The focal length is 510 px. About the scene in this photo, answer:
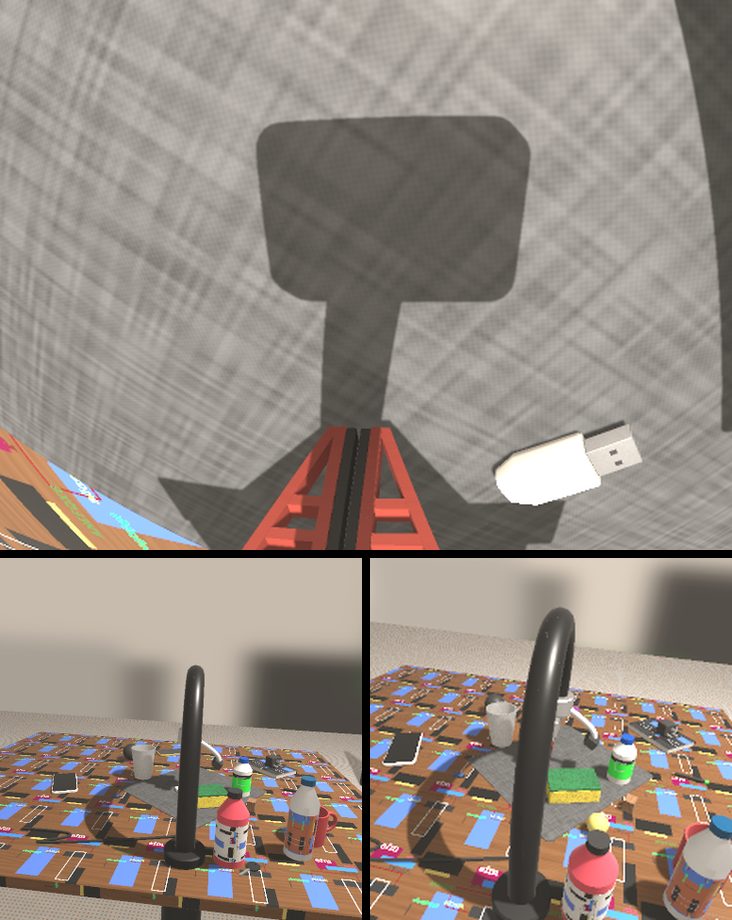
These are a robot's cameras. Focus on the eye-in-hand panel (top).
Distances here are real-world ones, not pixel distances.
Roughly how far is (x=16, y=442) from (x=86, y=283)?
12.3 cm

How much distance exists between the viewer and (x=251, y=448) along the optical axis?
0.138 meters

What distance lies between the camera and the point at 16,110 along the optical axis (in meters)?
0.092

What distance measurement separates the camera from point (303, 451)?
0.441ft

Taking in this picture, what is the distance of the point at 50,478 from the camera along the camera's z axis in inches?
7.43

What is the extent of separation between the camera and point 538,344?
0.102 metres

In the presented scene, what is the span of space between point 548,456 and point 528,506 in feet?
0.112

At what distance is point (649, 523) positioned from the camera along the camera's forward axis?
13.7 centimetres

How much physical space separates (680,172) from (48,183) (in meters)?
0.129

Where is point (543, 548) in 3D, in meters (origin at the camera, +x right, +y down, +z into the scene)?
(0.057, 0.094, 0.150)

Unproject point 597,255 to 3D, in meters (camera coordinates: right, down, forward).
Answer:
(0.043, -0.004, 0.088)

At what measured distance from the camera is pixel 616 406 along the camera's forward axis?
0.356 ft

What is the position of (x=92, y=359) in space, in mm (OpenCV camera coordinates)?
(-78, 23, 130)

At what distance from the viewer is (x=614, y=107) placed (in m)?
0.073

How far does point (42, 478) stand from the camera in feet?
0.629
